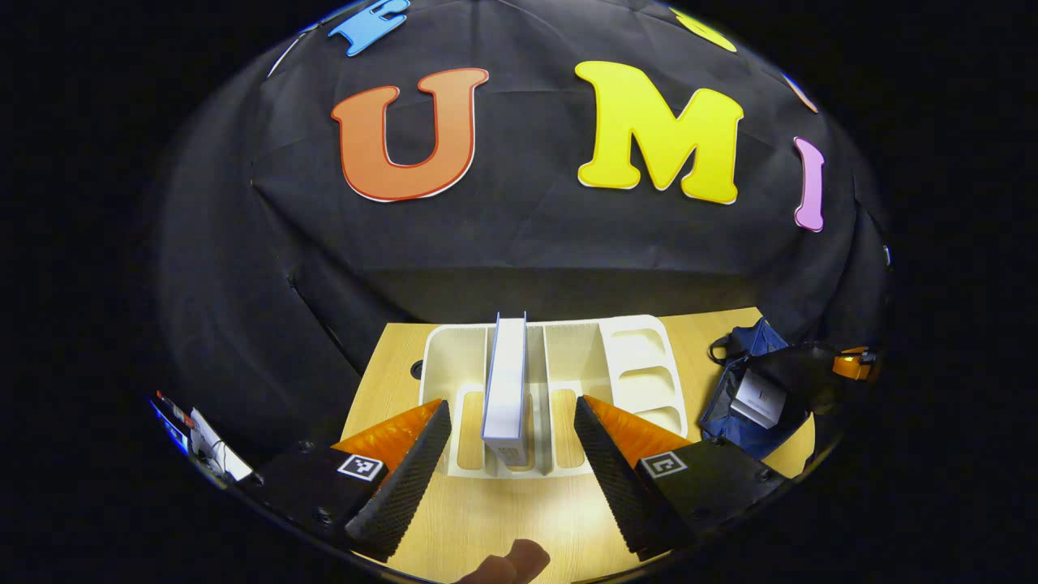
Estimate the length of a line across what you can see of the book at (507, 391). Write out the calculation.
Actual size ~ 3.3 cm
Edges: (485, 391), (526, 391)
Size in pixels = 526 - 485 = 41 px
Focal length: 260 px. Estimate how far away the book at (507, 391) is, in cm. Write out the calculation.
Depth = focal length * actual size / size in pixels = 260 * 3.3 / 41 = 20.9 cm
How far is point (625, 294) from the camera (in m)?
0.489
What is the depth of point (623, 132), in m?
0.287
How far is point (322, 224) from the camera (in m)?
0.361
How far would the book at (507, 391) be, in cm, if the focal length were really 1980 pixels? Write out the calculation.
Depth = focal length * actual size / size in pixels = 1980 * 3.3 / 41 = 159.4 cm
